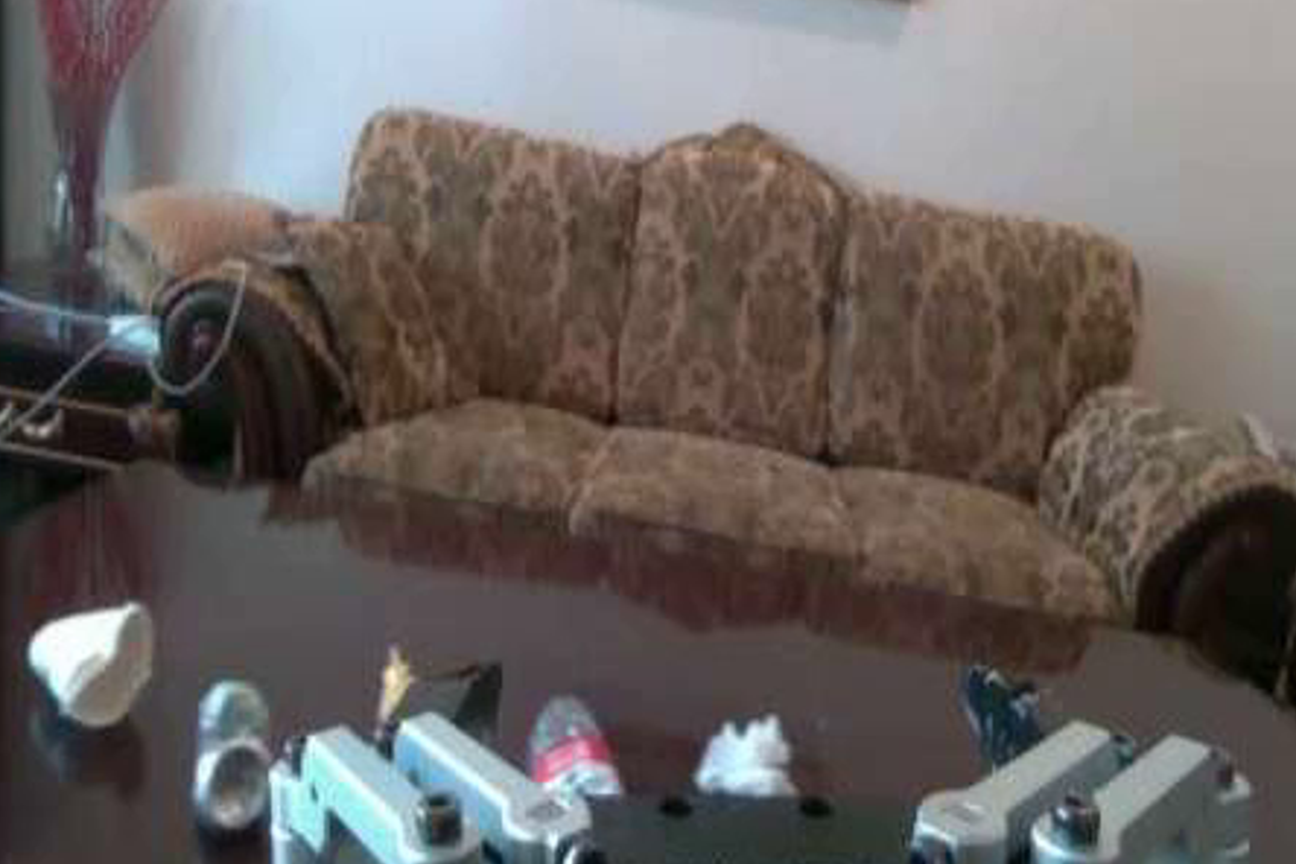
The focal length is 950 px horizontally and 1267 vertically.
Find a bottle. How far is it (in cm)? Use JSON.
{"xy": [570, 763], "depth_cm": 80.8}
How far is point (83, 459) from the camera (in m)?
2.00
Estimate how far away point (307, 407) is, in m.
1.93
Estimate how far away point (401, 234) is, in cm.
243.9
